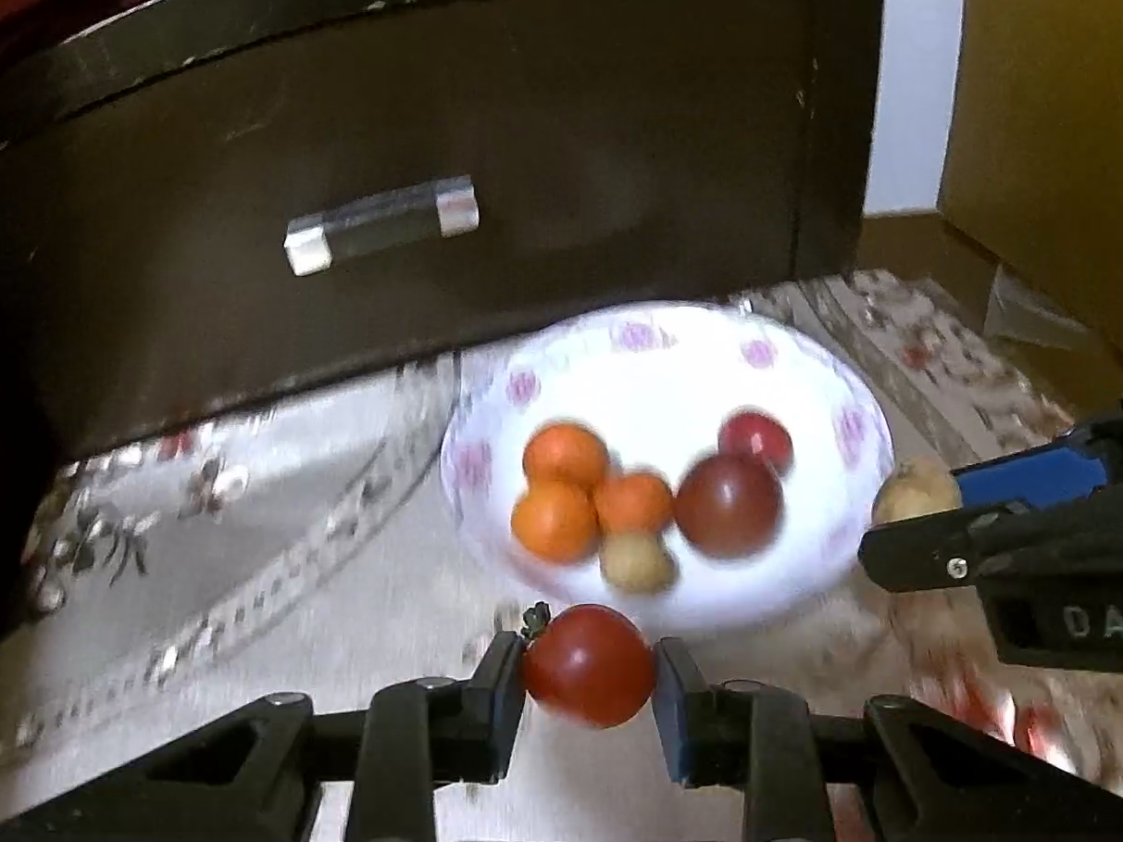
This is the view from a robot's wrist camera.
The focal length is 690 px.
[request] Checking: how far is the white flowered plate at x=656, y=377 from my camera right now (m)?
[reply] That's 0.324 metres.
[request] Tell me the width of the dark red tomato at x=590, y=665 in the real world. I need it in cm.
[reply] Maybe 2.6 centimetres.
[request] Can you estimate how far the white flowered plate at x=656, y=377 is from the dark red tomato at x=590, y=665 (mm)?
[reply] Roughly 210 millimetres in a straight line.
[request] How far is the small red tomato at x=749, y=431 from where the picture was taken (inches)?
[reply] I'd say 10.5 inches.
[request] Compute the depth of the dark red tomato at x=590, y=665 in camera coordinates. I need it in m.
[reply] Approximately 0.136 metres.
